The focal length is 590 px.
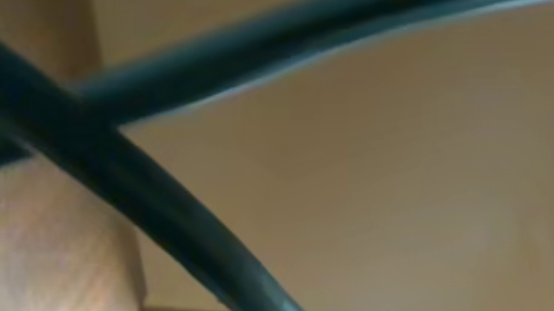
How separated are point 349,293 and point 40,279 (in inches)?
16.72

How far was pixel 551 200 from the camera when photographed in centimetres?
74.3

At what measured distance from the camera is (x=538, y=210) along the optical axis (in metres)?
0.753

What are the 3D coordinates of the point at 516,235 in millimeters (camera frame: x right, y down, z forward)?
(330, 110, 775)

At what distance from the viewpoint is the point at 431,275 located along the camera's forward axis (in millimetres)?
829

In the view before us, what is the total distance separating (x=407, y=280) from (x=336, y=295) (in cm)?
11.0

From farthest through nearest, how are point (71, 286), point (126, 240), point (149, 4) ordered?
point (126, 240)
point (149, 4)
point (71, 286)

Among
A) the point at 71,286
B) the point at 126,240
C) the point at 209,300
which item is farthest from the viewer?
the point at 209,300

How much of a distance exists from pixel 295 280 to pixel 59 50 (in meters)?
0.448

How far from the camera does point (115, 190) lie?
0.076 m

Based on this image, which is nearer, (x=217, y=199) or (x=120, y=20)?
(x=120, y=20)

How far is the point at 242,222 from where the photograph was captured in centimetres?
86.4

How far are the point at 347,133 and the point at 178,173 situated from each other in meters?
0.248

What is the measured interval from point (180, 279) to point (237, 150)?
249 mm

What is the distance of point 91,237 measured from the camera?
2.499ft

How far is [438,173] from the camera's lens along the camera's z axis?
766 millimetres

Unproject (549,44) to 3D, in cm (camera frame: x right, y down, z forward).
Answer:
(32.3, -13.2, 67.2)

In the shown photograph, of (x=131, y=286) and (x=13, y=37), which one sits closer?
(x=13, y=37)

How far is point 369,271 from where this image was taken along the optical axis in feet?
2.782

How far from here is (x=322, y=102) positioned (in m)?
0.768

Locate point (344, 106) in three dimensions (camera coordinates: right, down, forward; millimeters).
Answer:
(88, -63, 763)

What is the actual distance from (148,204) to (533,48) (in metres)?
0.695

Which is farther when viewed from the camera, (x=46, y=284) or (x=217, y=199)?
(x=217, y=199)
